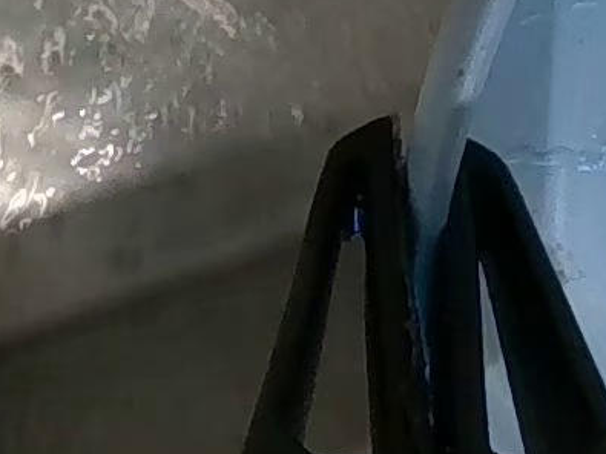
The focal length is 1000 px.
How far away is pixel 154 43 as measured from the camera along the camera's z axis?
1.489ft

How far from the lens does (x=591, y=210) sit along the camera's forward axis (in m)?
0.16

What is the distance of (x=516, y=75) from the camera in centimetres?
13.9

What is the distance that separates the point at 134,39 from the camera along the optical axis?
450 millimetres

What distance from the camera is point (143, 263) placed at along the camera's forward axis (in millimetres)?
473

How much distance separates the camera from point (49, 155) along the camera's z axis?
443 mm

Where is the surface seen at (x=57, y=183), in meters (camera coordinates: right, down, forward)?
(-0.110, -0.020, 0.446)

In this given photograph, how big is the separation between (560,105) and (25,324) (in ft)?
1.17

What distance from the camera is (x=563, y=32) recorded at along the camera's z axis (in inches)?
5.51

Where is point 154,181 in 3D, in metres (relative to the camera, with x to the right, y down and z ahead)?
(-0.070, -0.021, 0.467)

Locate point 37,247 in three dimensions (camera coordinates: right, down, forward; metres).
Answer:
(-0.120, 0.009, 0.451)

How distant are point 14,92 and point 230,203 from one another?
0.12 m

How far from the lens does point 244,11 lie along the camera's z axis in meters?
0.47

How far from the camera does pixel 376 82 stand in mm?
498
